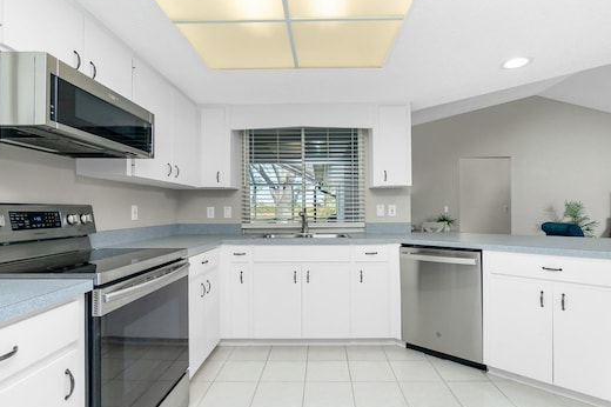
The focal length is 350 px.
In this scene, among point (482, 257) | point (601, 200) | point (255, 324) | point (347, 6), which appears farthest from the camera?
point (601, 200)

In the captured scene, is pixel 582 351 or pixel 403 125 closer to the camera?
pixel 582 351

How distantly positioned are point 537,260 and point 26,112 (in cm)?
262

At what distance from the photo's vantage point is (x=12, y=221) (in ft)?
5.27

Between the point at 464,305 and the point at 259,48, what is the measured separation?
86.4 inches

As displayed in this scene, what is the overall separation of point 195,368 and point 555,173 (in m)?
7.02

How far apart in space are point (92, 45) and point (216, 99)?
1357 millimetres

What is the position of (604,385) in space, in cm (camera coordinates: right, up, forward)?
(163, -99, 183)

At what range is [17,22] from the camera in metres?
1.38

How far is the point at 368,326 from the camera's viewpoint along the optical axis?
2.81m

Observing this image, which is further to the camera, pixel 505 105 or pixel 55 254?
pixel 505 105

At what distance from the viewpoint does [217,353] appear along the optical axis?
277 centimetres

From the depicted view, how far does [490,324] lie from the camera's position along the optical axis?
229cm

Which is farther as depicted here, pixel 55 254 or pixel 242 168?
pixel 242 168

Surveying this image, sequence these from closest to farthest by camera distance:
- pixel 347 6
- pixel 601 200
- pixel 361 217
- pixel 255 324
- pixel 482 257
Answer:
pixel 347 6 → pixel 482 257 → pixel 255 324 → pixel 361 217 → pixel 601 200

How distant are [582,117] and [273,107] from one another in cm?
641

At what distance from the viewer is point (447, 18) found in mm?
1843

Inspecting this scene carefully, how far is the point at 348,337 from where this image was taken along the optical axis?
281 cm

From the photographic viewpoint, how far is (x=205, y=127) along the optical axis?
10.9ft

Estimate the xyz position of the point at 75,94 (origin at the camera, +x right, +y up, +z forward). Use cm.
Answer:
(-94, 44, 150)

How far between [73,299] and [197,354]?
4.43ft

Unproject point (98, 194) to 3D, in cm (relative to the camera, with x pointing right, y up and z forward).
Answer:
(-132, 5, 231)

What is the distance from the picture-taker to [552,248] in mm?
1989
